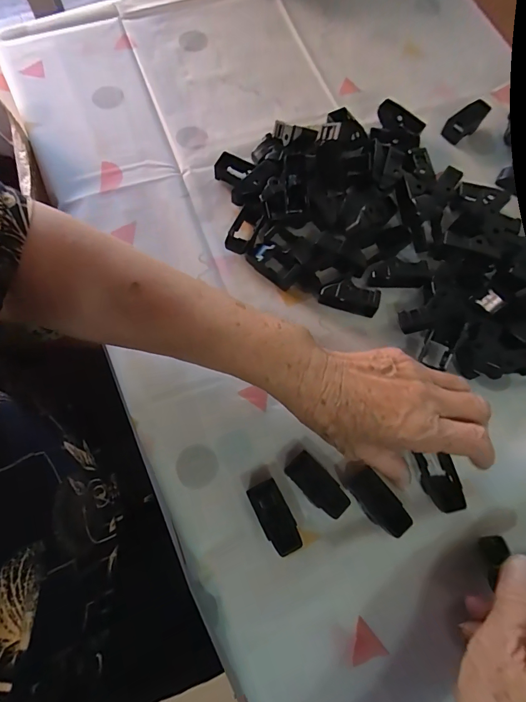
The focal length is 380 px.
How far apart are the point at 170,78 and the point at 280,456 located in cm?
40.5

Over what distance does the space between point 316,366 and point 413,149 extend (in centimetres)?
26.2

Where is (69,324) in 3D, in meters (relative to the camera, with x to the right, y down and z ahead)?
(-0.125, -0.017, 0.246)

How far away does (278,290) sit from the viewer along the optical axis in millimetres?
345

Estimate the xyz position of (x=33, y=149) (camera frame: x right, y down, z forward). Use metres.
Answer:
(-0.230, -0.201, 0.380)

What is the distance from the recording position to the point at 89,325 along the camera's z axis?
0.807ft

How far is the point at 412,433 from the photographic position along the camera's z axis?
0.777ft

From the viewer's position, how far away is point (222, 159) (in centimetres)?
36.0

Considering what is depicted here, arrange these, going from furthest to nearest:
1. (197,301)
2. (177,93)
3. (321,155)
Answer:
1. (177,93)
2. (321,155)
3. (197,301)

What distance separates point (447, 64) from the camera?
42.0 cm

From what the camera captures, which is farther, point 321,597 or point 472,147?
point 472,147

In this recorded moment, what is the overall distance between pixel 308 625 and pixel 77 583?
18.1 centimetres

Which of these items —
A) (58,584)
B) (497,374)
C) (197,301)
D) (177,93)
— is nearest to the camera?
(197,301)

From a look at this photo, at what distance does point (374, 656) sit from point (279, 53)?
0.573 m

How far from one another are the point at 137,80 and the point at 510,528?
541mm

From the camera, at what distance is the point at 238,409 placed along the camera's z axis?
1.009 ft

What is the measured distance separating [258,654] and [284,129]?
0.416 meters

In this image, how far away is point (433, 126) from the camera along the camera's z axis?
1.301 feet

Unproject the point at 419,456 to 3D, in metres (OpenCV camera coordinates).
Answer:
(0.121, 0.081, 0.294)

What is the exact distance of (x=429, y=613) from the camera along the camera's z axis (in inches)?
10.50

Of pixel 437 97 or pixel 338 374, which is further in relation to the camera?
pixel 437 97

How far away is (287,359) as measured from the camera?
250 millimetres

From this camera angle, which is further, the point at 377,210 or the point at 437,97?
the point at 437,97
